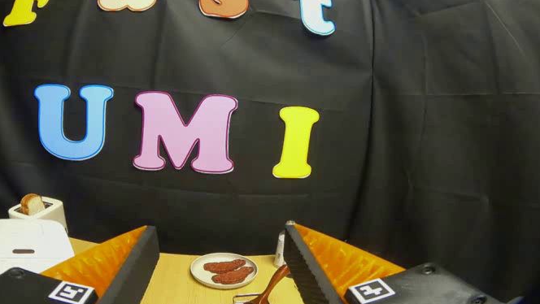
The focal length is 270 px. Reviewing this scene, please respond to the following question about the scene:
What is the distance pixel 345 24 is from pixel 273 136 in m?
0.695

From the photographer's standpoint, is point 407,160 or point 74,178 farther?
point 407,160

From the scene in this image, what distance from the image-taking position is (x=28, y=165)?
0.674 m

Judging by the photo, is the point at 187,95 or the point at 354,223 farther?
the point at 354,223

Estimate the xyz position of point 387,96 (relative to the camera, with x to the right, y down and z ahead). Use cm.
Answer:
(52.3, -25.0, 103.9)

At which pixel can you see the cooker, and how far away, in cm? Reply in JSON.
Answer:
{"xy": [23, 246], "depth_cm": 34.2}

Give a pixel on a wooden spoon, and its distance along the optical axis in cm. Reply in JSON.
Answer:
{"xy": [266, 293], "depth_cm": 47.6}

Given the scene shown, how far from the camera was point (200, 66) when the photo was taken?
33.65 inches

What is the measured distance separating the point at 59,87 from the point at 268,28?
86.4 cm

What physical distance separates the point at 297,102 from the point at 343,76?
0.882ft

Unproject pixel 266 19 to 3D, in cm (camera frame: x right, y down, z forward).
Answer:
(0.5, -60.0, 93.8)

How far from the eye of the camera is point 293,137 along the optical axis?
994 mm

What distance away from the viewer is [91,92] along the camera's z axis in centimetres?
74.6

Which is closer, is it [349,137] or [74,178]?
[74,178]

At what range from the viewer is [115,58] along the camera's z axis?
76.0 centimetres

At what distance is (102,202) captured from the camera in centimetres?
80.9

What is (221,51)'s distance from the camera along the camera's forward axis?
0.886m

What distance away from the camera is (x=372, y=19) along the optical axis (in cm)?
109.5

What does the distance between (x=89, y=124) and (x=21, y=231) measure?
51.5 cm
